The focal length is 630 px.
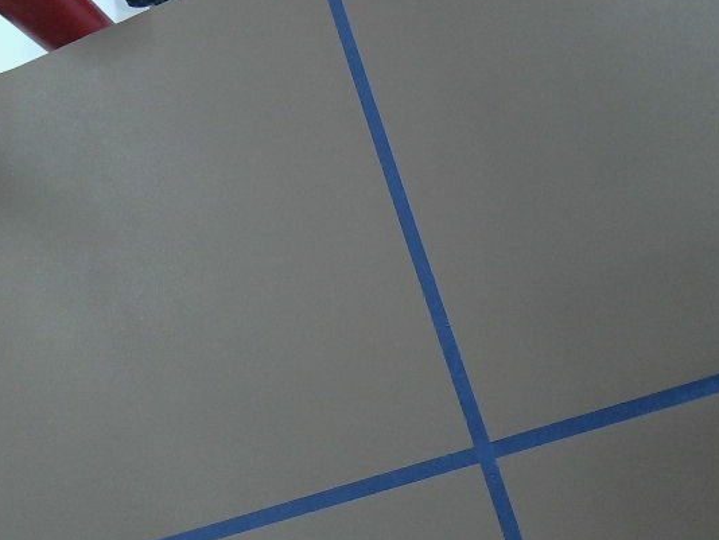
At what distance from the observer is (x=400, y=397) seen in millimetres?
400

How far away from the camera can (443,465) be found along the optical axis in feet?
1.268

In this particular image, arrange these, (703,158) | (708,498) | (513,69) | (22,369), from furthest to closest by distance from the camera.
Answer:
(22,369) → (513,69) → (703,158) → (708,498)

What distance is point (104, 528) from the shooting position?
1.387 feet

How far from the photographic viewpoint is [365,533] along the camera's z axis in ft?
1.272

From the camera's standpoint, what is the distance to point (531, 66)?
42.8 centimetres

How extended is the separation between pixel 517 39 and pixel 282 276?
23.2 cm

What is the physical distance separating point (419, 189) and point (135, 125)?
0.229 m

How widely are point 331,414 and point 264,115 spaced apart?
22.1 centimetres

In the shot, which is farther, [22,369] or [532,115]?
[22,369]

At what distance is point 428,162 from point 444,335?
0.392ft

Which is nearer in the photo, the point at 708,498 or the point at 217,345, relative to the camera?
the point at 708,498

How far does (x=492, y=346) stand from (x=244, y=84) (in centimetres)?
26.5

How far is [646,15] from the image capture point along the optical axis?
0.418 meters

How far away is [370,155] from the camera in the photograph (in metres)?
0.439

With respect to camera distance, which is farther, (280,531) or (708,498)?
(280,531)

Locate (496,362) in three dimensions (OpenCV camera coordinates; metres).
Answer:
(0.086, 0.058, 0.393)

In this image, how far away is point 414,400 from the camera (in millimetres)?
398

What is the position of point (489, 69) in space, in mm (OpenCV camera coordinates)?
(90, -139, 434)

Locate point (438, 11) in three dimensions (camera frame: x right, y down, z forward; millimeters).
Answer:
(57, -187, 451)

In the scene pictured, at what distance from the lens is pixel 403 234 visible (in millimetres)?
422

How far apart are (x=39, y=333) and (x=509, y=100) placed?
37.8cm

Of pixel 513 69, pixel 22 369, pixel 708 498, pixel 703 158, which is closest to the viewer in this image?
pixel 708 498
